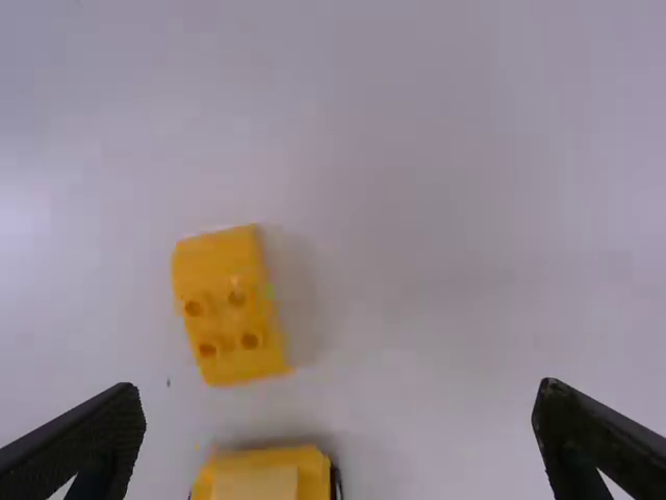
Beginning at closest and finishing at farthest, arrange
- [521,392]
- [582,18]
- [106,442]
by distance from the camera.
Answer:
[106,442] < [582,18] < [521,392]

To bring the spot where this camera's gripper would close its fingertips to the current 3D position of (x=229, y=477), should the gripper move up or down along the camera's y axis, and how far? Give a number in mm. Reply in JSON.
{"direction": "down", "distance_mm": 49}

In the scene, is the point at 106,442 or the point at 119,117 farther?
the point at 119,117

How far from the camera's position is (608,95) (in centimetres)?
14.6

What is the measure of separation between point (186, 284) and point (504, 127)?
0.126 meters

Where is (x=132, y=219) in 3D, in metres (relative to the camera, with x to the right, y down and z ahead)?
(-0.078, -0.014, 0.157)

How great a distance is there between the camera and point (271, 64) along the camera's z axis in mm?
146

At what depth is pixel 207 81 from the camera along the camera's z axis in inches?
5.80

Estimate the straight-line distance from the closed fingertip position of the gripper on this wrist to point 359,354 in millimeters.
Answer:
71

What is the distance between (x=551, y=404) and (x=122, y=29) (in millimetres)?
176

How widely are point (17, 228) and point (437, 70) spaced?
0.561 ft

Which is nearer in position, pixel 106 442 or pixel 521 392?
pixel 106 442

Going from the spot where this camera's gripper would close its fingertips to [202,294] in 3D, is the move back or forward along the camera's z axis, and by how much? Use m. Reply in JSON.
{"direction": "forward", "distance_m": 0.043}

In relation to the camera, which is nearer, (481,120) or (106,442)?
(106,442)

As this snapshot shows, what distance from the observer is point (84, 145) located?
0.499 ft

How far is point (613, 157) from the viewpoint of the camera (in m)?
0.150

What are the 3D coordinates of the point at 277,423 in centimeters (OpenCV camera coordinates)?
(-2.4, 7.1, 17.1)

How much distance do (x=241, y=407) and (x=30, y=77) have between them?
0.149 meters

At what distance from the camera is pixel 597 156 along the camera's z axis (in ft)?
0.492

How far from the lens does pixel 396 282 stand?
160 millimetres

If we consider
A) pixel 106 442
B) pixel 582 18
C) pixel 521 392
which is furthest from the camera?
pixel 521 392

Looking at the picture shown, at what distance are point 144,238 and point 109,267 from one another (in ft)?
0.062

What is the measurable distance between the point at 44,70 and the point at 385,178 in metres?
0.131

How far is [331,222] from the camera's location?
156mm

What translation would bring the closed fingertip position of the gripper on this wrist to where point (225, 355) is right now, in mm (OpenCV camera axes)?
(-39, 0, 48)

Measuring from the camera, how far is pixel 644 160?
0.150 metres

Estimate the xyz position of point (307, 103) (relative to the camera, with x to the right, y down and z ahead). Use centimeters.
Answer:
(-1.0, -5.5, 14.8)
